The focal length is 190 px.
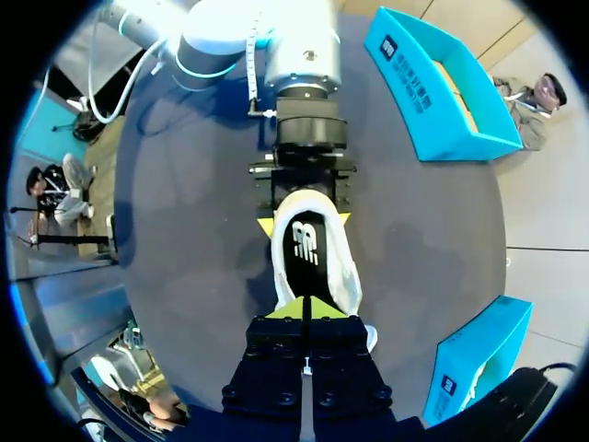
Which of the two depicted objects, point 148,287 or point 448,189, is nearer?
point 148,287

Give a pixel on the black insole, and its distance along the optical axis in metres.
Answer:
[306, 241], 0.252 metres

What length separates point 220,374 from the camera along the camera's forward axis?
0.878 feet

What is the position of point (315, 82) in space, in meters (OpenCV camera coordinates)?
(0.008, -0.155, 0.167)

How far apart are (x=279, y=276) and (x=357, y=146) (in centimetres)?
24.6

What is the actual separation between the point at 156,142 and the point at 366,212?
42.3 cm

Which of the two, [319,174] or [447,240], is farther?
[447,240]

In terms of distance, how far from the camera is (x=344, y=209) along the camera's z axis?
0.254 m

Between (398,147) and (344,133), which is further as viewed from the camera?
(398,147)

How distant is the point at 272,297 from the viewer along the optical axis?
0.285 meters

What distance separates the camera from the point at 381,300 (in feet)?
0.988

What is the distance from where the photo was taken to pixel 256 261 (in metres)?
0.285

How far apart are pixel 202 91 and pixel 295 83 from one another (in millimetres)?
266

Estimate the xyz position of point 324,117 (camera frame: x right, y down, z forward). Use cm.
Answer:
(1.5, -9.5, 14.9)

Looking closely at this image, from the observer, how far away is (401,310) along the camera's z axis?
0.304 meters

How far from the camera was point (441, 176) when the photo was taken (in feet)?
1.058

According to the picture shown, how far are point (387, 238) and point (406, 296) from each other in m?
0.118

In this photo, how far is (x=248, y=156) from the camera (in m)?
0.289
